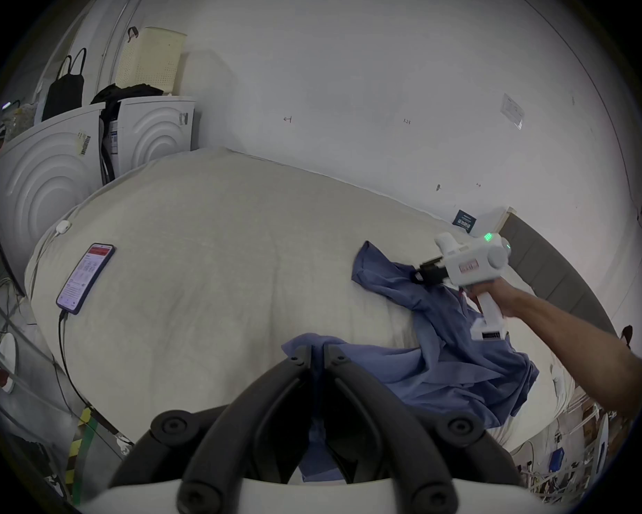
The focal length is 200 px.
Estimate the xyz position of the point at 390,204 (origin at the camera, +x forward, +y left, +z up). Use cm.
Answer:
(90.2, -34.0, 25.6)

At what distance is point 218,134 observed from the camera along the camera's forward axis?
3.348 feet

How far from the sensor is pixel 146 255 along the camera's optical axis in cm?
26.7

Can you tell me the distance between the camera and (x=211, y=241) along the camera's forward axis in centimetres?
34.9

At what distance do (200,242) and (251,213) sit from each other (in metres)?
0.166

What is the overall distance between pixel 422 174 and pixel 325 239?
0.940 metres

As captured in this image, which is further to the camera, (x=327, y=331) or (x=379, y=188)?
(x=379, y=188)

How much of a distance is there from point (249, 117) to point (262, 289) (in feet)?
3.828

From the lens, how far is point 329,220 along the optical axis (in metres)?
0.559

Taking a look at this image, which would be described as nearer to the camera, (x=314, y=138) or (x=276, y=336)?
(x=276, y=336)

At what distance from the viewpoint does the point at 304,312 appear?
289 mm

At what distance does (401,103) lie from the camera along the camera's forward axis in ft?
2.677

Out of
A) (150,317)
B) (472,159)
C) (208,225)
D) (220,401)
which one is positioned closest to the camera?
(220,401)

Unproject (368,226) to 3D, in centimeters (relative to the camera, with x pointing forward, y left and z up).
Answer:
(60.5, -14.9, 9.6)

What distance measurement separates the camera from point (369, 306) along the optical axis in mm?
337

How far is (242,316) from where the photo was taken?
0.253 metres

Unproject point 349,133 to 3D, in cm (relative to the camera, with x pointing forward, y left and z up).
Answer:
(96.1, -16.4, 69.2)

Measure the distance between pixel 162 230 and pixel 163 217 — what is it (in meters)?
0.061

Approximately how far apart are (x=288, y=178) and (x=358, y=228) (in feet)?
1.295

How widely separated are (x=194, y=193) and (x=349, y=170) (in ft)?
2.856

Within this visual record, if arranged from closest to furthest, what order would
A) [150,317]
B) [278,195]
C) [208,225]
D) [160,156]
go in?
[150,317]
[208,225]
[278,195]
[160,156]

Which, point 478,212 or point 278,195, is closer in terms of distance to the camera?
point 278,195

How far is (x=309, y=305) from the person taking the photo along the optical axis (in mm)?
302
